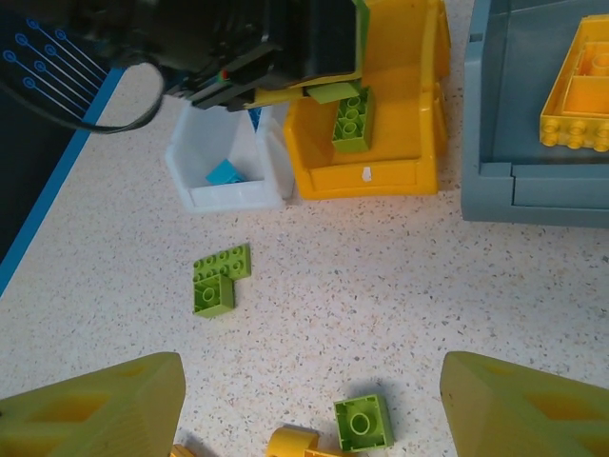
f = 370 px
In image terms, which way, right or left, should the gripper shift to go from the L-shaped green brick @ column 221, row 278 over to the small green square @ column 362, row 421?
Right.
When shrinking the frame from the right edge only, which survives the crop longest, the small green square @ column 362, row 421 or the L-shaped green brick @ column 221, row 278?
The L-shaped green brick.
